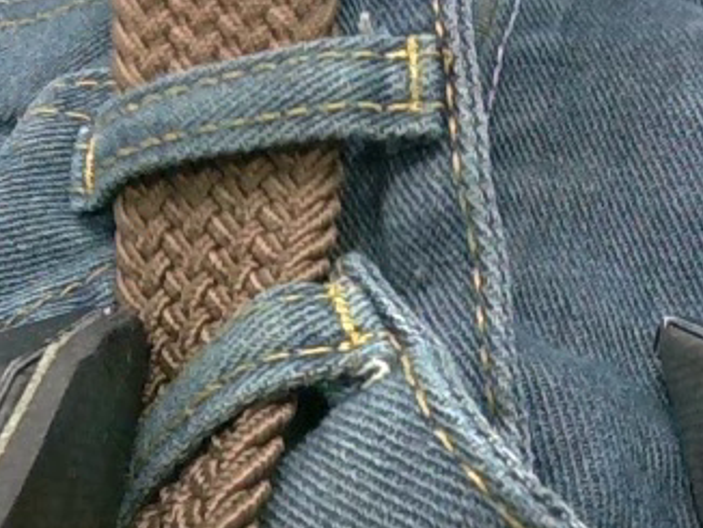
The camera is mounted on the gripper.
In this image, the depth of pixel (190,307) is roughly 4 inches.
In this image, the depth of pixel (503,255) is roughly 4 inches.
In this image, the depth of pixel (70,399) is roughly 4 inches.
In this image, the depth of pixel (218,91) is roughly 4 inches.
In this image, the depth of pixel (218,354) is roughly 4 inches.
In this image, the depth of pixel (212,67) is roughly 4 inches.
